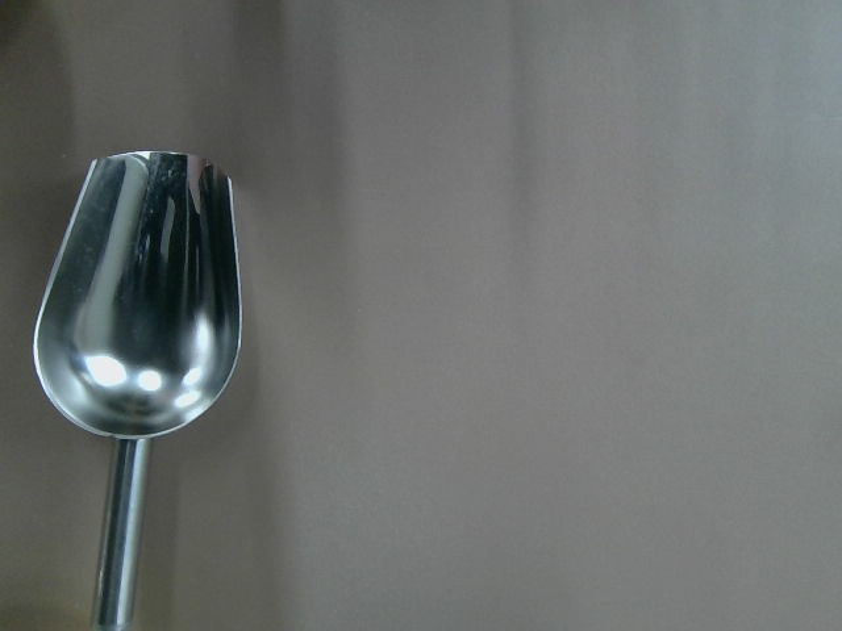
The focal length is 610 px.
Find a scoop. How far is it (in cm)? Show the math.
Position in the image: (138, 303)
Edge pixels: (35, 360), (205, 411)
Size in pixels = sqrt((205 - 35)^2 + (411 - 360)^2) = 177 px
Physical size: about 8.3 cm
Depth = focal length * physical size / size in pixels = 610 * 8.3 / 177 = 28.6 cm
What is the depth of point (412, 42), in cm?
32.5
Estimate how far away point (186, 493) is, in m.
0.34
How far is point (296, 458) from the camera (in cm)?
34.2
